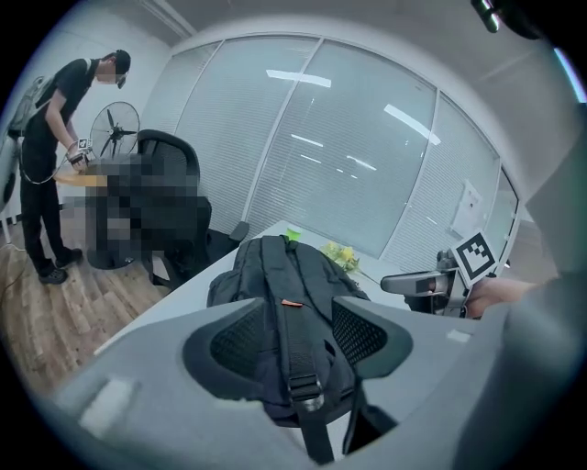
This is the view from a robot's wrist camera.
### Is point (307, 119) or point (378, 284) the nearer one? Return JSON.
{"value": "point (378, 284)"}

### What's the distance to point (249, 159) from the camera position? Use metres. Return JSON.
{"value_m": 0.909}

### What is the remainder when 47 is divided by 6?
The remainder is 5.

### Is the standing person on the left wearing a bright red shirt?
No, it is black.

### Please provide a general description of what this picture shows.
A dark backpack lies on a light table in front of a gripper, with a person in black standing near a fan and an office chair to the left, and glass panels with blinds behind.

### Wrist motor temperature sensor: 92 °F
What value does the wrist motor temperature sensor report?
92 °F

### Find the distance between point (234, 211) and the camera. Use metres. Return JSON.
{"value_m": 1.015}

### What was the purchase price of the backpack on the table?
The photo cannot show that.

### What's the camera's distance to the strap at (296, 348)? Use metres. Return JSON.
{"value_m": 0.134}

